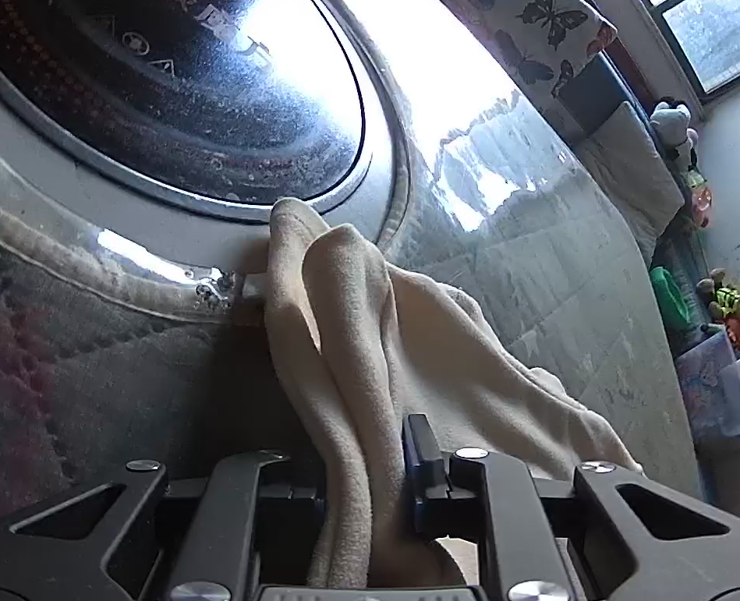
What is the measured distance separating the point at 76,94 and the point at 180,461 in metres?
0.117

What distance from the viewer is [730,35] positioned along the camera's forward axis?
2429 millimetres

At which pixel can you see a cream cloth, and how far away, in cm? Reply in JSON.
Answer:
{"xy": [367, 303], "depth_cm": 15.6}

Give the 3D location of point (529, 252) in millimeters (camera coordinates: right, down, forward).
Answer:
(106, -32, 374)

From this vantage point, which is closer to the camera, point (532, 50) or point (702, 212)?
point (532, 50)

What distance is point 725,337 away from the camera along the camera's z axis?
185.7cm

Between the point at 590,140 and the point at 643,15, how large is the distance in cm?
97.7

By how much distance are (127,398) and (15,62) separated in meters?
0.109

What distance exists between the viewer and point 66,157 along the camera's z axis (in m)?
0.147

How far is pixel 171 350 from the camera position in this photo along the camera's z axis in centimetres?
14.7

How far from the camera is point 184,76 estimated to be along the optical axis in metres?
0.201

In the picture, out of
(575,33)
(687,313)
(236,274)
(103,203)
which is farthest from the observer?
(687,313)

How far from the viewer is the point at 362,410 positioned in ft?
0.427

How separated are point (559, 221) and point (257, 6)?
1.006ft

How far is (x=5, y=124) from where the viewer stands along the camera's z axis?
133 mm

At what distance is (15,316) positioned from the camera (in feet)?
0.381

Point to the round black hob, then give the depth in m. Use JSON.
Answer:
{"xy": [147, 38], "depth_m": 0.193}

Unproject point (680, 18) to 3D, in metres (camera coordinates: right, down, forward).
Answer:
(1.618, -1.460, 2.430)
